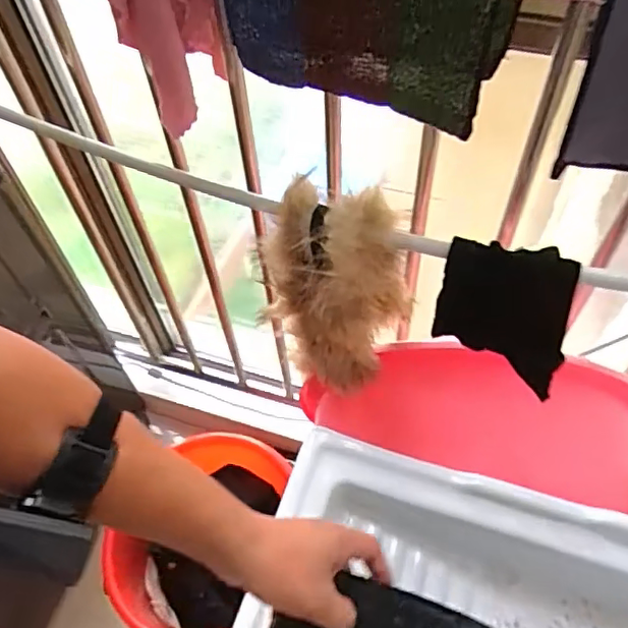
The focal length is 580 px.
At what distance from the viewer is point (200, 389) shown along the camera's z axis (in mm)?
1379

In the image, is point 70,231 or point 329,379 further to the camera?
point 70,231

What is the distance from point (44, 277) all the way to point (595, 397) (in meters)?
0.929

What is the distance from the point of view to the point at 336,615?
0.442 m

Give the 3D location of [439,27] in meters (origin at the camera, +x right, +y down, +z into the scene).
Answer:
(0.108, -0.246, 0.485)

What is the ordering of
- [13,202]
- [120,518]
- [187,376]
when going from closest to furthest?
1. [120,518]
2. [13,202]
3. [187,376]

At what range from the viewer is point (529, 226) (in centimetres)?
70.4

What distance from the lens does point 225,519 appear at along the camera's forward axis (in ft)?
1.384

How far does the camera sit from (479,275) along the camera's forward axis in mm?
543

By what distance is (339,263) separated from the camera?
0.562m

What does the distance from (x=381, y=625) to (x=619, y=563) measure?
10.67 inches

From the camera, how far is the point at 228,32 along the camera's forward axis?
0.581 meters

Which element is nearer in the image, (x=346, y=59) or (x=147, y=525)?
(x=147, y=525)

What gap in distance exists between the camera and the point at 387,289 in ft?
2.044

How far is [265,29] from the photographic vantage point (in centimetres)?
55.3

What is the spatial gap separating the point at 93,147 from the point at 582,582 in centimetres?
73.8

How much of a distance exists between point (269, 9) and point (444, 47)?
16.8 centimetres

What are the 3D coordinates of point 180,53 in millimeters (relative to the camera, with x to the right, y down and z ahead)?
(-139, -272, 599)

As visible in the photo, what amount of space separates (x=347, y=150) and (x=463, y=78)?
1.064ft

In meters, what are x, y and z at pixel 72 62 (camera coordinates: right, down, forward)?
(-0.301, -0.314, 0.722)

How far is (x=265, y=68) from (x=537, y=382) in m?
0.436

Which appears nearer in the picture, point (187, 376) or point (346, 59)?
point (346, 59)

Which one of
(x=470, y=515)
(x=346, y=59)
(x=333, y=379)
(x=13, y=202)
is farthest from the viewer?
(x=13, y=202)
